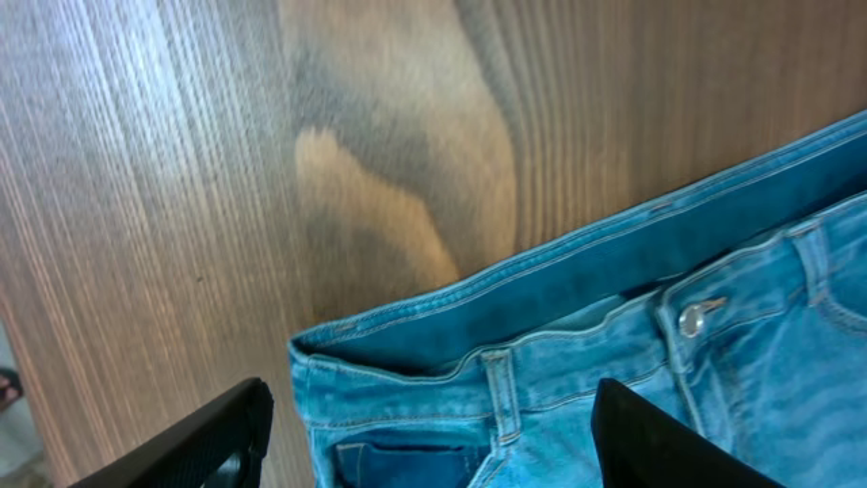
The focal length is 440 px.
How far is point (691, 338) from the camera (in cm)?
21.4
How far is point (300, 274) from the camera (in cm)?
20.8
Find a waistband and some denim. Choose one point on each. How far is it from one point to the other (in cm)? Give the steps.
Waistband: pixel (386, 363), depth: about 21.6 cm
Denim: pixel (443, 381), depth: about 21.1 cm
Gap in the image plane: about 2.9 cm
Depth gap = 21.6 - 21.1 = 0.5 cm
Straight-line distance = sqrt(gap in the image plane^2 + depth gap^2) = sqrt(2.9^2 + 0.5^2) = 2.9 cm
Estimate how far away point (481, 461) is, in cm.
22.2
